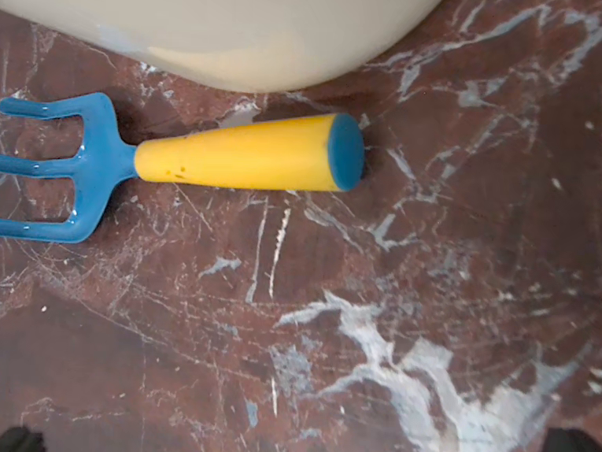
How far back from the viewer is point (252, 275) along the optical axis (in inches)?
8.47

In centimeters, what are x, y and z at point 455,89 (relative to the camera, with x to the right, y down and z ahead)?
(5.3, -4.4, 17.9)

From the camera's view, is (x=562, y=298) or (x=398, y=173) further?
(x=398, y=173)

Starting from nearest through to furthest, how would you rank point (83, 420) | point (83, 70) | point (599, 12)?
point (599, 12) < point (83, 420) < point (83, 70)

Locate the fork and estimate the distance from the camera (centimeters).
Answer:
(174, 164), 21.7 centimeters

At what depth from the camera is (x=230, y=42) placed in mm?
155

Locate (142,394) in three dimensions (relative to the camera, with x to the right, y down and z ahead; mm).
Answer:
(-69, 66, 238)

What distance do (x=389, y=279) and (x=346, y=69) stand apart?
73 mm

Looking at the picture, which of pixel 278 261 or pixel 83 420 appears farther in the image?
pixel 83 420

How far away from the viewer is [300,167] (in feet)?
0.60

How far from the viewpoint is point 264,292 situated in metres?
0.21

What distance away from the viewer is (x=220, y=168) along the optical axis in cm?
20.3

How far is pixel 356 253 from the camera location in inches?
7.61

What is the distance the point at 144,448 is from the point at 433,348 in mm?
132

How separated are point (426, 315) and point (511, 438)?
0.128 feet

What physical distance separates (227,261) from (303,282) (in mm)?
37

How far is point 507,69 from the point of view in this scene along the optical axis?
171 mm

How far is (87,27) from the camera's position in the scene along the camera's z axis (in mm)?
135
